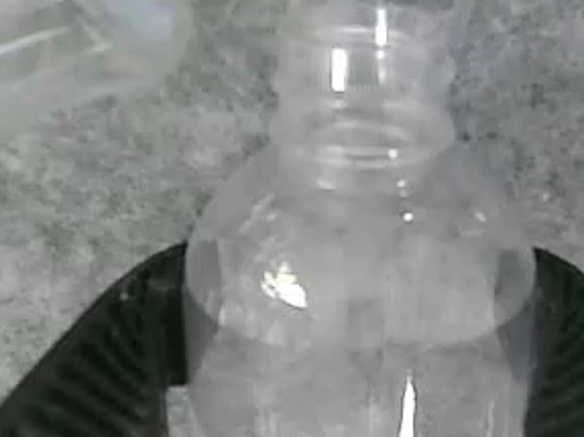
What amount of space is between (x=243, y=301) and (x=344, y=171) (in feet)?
0.071

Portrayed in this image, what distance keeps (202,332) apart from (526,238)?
0.045 meters

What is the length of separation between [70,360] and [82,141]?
3.5cm

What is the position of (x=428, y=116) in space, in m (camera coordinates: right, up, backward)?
(0.017, 0.013, -0.115)

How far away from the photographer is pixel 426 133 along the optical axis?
0.380 ft

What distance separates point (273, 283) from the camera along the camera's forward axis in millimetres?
122

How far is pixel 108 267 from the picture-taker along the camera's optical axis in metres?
0.138

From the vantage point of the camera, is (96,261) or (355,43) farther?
(96,261)

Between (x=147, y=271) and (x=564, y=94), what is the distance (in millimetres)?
60

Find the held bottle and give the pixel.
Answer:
[351, 431]

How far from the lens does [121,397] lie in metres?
0.103

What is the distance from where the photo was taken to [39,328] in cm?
14.5

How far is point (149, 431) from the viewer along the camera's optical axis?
10.0 cm

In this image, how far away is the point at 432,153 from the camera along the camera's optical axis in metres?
0.117

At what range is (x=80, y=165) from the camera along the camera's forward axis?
0.131 metres

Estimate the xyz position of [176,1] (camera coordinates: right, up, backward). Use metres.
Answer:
(-0.015, 0.028, -0.118)
